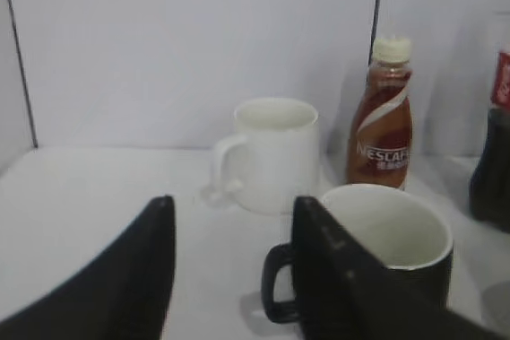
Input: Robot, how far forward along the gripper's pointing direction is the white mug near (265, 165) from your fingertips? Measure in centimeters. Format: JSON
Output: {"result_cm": 26.6}
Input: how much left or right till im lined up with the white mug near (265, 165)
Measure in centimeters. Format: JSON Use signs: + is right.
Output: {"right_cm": 3.5}
